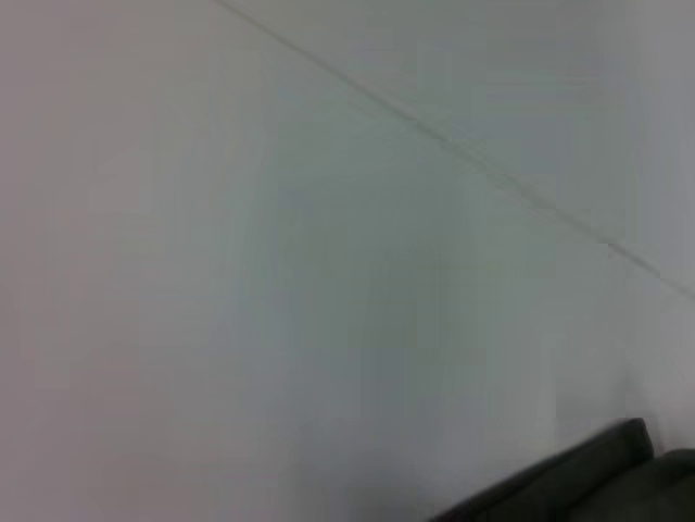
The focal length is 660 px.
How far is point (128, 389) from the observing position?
0.195m

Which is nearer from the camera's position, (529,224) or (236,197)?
(236,197)

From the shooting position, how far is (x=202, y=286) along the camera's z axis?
0.734 feet

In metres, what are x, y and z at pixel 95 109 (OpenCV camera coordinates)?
(-0.084, -0.053, 0.228)

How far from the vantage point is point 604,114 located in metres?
0.489

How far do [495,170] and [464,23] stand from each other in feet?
0.368

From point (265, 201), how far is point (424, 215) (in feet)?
0.289

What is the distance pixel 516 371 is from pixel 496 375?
0.015m

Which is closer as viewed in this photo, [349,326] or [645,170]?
[349,326]

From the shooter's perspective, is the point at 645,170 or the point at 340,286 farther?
the point at 645,170

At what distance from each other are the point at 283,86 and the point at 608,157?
27.1 centimetres

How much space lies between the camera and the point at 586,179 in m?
0.427

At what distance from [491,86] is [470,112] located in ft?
0.133

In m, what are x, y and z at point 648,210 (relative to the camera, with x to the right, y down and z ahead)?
(0.215, -0.038, 0.465)

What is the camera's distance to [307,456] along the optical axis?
0.723 ft

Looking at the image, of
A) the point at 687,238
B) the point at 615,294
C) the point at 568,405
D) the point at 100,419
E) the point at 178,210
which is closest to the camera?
the point at 100,419

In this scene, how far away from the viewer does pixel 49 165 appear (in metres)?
0.210

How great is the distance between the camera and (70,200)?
0.686 ft

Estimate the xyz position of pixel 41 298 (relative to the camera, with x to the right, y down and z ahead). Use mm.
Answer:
(-85, 10, 191)

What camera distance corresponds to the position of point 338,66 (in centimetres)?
32.2

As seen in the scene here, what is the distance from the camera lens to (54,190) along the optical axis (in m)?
0.207

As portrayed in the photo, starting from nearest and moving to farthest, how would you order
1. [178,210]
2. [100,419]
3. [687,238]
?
[100,419] < [178,210] < [687,238]

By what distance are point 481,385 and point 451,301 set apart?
39 millimetres
